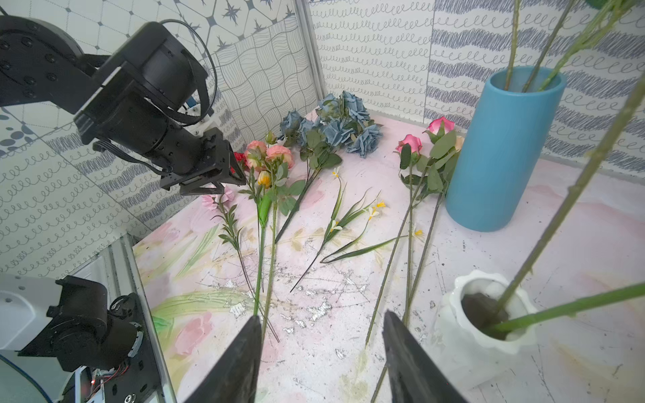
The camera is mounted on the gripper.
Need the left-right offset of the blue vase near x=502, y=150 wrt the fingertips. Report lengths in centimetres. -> right 22.0
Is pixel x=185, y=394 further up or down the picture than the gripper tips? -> down
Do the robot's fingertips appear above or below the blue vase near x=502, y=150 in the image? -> below
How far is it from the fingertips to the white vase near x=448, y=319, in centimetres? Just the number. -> 13.1
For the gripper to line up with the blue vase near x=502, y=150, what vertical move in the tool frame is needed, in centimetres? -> up 1.3
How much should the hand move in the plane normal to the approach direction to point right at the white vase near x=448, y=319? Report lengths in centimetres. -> right 9.9 and down 6.8
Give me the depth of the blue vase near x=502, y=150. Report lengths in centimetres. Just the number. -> 27.4
